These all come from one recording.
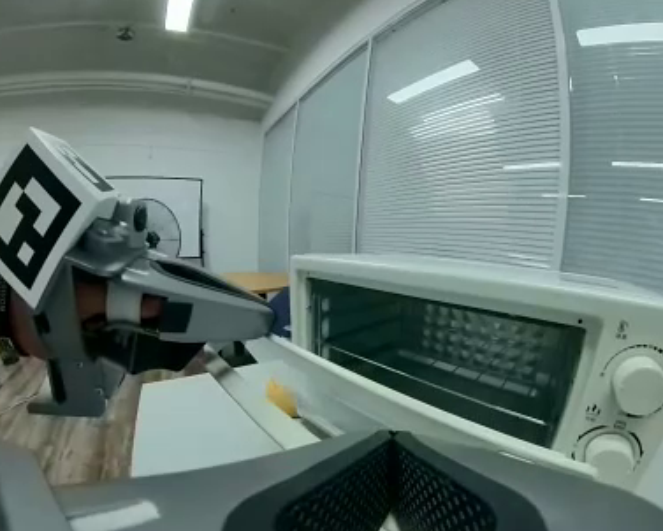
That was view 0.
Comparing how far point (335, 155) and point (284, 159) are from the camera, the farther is point (284, 159).
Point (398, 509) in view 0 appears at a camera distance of 8 cm.
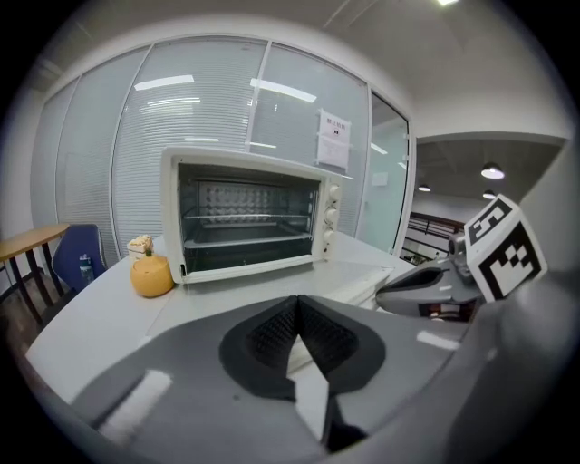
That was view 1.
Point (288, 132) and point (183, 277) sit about 105 cm from each other.
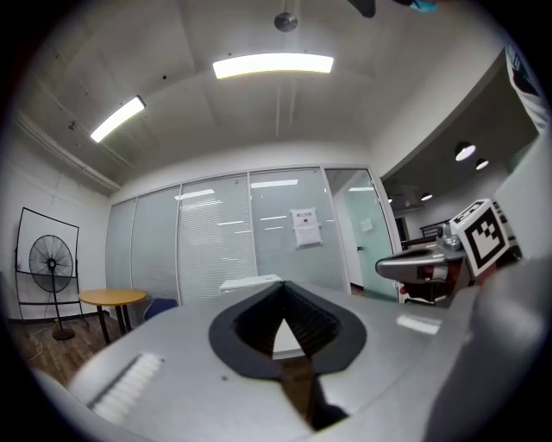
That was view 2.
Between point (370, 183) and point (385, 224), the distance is 71 cm.
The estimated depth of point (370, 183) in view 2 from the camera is 184 cm.
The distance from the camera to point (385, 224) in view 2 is 163 cm.
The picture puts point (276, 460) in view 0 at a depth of 7 cm.
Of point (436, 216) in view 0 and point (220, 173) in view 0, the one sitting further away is point (220, 173) in view 0.
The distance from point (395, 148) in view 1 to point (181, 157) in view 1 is 241 cm.
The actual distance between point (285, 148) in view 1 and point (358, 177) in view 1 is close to 72 cm.
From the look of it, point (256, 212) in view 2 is 162 cm from the camera.
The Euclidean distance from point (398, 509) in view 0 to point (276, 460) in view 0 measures 5 cm.
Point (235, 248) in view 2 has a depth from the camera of 151 cm.
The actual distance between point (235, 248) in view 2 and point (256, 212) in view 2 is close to 51 cm.
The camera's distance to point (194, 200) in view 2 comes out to 167 cm.
